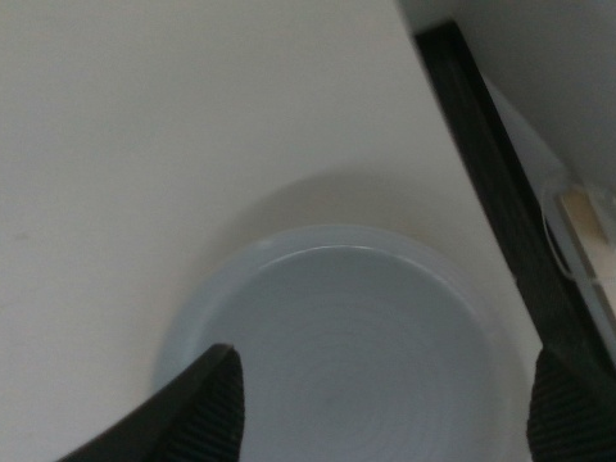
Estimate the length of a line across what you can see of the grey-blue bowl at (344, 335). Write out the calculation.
True span: about 17.8 cm
Edges: (163, 343), (515, 343)
Apparent span = 515 - 163 = 352 px
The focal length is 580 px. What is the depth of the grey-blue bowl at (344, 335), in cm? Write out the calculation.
Distance from the camera = focal length * true span / apparent span = 580 * 17.8 / 352 = 29.3 cm
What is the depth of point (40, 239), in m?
0.31
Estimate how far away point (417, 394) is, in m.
0.29
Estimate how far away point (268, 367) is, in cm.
29.7
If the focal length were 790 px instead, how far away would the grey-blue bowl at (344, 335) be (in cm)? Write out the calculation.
Distance from the camera = focal length * true span / apparent span = 790 * 17.8 / 352 = 39.9 cm
